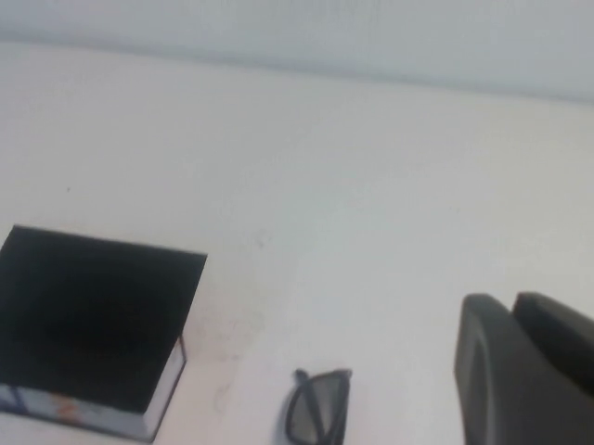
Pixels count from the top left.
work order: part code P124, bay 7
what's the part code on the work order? the part code is P124.
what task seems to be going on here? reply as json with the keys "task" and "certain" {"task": "maybe picking up something from a white surface", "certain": false}
Find the depth of the case at column 93, row 314. 16.9 in
Who's closer to the camera, point column 456, row 19 or point column 561, row 283? point column 561, row 283
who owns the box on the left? can't tell from the photo
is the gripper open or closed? can't tell, it's partly out of view
Looking at this photo, is point column 332, row 273 or point column 185, row 71 farther from where the picture was taken? point column 185, row 71
